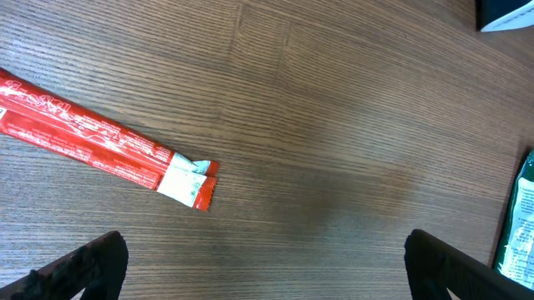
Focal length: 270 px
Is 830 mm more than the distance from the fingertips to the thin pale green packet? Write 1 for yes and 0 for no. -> 1
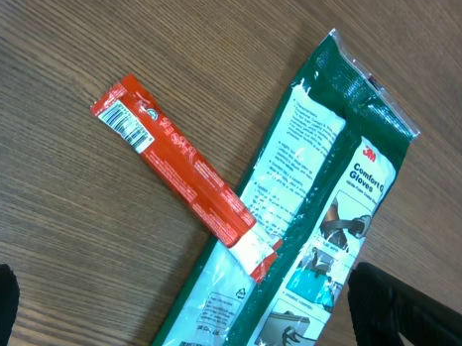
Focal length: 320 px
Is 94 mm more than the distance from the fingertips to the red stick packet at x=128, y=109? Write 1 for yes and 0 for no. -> 0
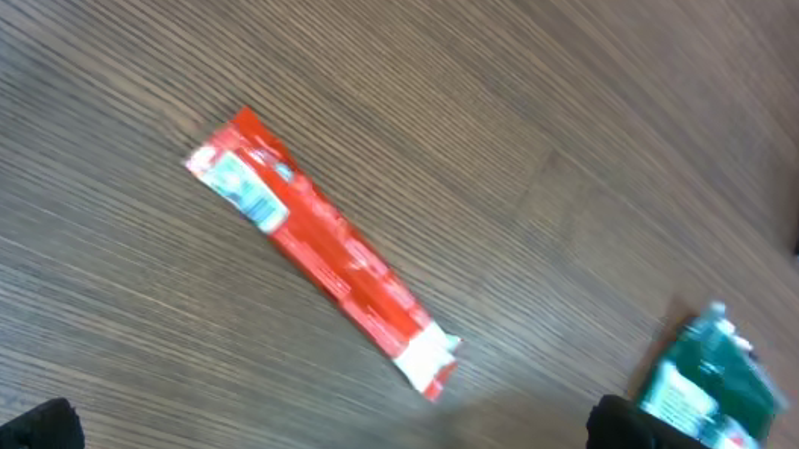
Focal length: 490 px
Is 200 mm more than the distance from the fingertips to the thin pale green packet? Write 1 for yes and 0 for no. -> 0
